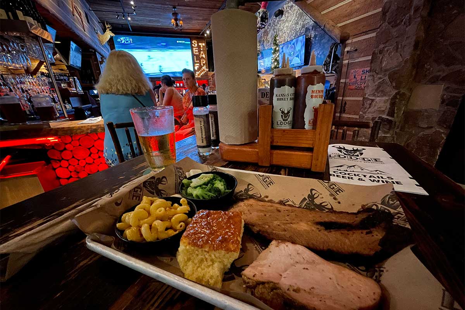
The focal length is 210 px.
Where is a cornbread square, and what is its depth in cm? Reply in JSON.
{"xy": [210, 245], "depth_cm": 24.8}
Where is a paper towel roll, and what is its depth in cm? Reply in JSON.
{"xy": [235, 74], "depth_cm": 43.4}
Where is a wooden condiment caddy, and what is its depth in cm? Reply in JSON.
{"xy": [290, 139], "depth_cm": 41.5}
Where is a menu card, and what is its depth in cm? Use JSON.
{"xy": [369, 168], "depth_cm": 40.6}
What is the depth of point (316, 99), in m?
0.386
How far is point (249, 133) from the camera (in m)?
0.471
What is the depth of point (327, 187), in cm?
33.3
